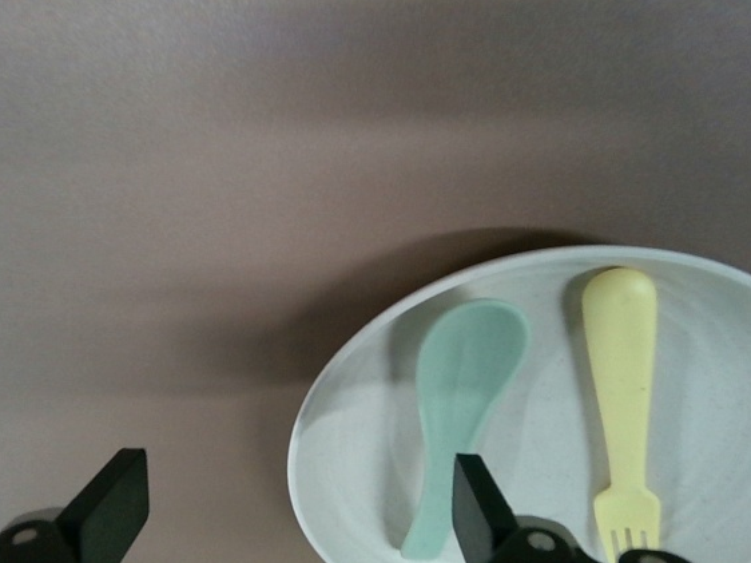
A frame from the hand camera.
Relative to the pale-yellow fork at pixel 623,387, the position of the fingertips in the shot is lower.
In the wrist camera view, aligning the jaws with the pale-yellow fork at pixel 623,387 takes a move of 11.7cm right and 2.3cm up.
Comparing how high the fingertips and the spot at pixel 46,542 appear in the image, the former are higher.
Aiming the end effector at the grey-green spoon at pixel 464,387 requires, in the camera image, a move up.
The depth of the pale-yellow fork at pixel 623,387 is 18.9cm.
